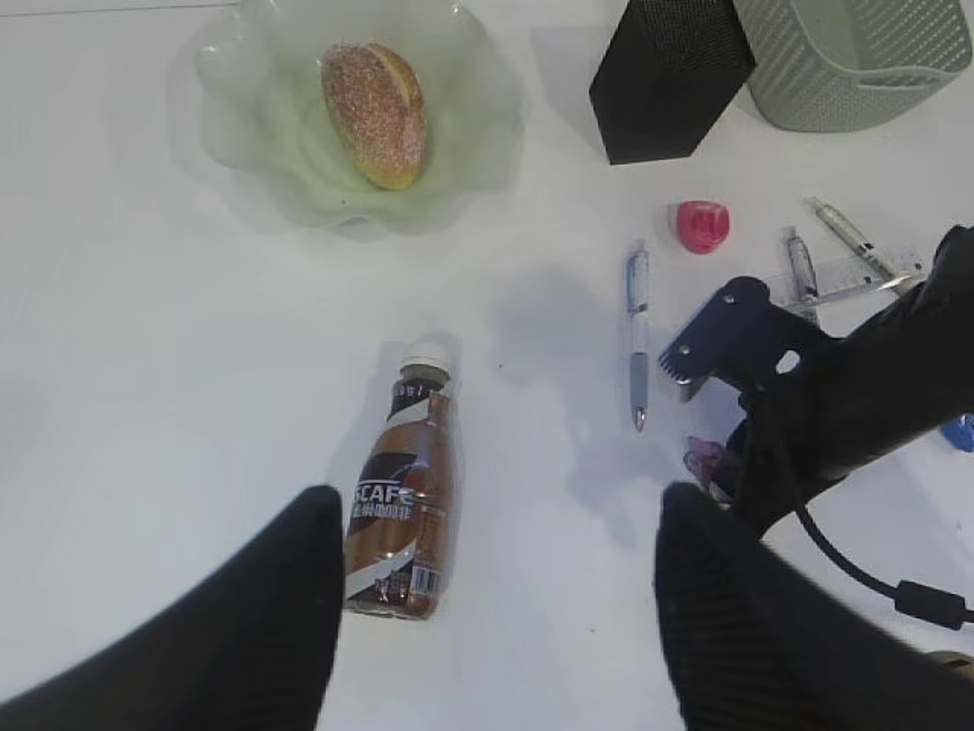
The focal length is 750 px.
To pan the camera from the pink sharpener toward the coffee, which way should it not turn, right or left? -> Right
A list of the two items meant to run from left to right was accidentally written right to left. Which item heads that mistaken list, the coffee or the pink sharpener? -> The pink sharpener
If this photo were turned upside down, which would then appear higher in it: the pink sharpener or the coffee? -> The coffee
